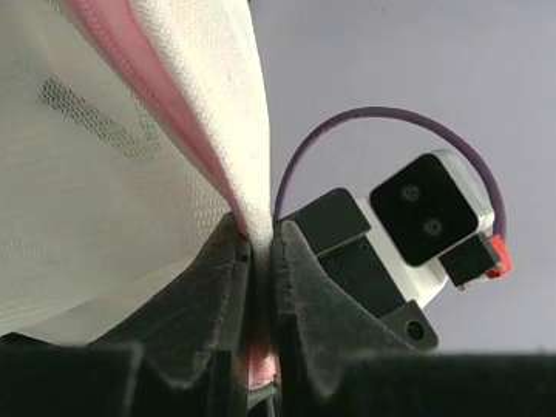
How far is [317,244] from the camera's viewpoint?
0.270 metres

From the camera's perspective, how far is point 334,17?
866 millimetres

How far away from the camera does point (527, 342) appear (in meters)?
0.784

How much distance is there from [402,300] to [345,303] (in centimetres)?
19.0

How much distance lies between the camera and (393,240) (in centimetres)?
31.0

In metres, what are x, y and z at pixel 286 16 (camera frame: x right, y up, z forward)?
(0.011, 0.259, 0.881)

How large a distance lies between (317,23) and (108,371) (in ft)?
2.868

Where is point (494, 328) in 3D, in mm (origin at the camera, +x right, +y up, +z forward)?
(253, -138, 793)

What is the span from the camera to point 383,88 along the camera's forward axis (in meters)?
0.844

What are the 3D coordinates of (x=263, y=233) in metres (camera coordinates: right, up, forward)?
(-0.003, -0.005, 0.126)

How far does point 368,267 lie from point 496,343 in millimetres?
567

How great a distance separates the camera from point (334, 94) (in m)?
0.857

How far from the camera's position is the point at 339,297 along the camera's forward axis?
3.87 inches

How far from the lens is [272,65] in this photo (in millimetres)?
879

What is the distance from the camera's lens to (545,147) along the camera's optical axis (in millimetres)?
796
